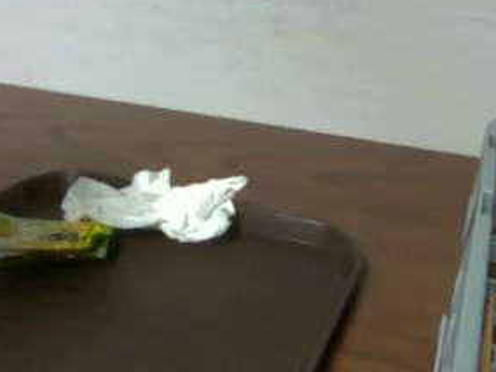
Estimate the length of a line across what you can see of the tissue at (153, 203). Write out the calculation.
Physical span ≈ 12.2 cm
Edge pixels: (66, 196), (234, 211)
Span in the image = sqrt((234 - 66)^2 + (211 - 196)^2) = 169 px
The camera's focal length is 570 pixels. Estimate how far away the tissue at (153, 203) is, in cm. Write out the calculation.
Distance from the camera = focal length * physical span / span in the image = 570 * 12.2 / 169 = 41.1 cm
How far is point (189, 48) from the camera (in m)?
0.627
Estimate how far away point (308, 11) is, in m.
0.575
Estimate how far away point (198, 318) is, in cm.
35.9
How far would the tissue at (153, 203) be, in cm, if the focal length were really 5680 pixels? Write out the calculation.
Distance from the camera = focal length * physical span / span in the image = 5680 * 12.2 / 169 = 410.0 cm
